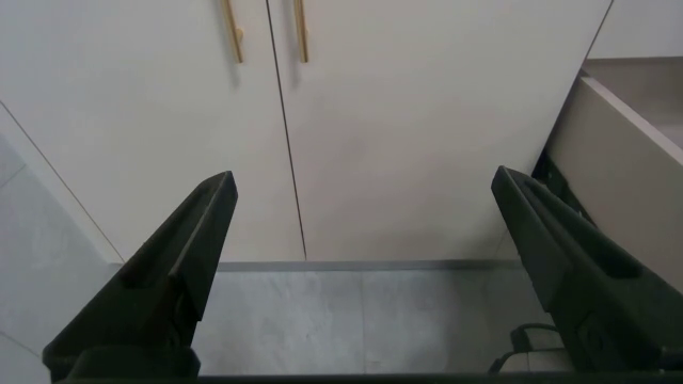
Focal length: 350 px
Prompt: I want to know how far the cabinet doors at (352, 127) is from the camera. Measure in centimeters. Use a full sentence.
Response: The distance between the lens and the cabinet doors at (352, 127) is 53 cm.

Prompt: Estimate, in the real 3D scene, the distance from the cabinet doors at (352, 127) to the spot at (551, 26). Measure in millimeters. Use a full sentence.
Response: A straight line from the cabinet doors at (352, 127) to the spot at (551, 26) would be 286 mm long.

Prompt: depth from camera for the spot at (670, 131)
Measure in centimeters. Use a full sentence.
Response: Seen from the camera, the spot at (670, 131) lies at a depth of 56 cm.

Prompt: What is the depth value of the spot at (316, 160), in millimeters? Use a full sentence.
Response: The spot at (316, 160) lies at roughly 575 mm from the camera.

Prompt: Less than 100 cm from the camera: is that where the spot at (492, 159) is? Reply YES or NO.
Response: YES

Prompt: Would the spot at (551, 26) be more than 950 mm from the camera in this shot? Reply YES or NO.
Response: NO

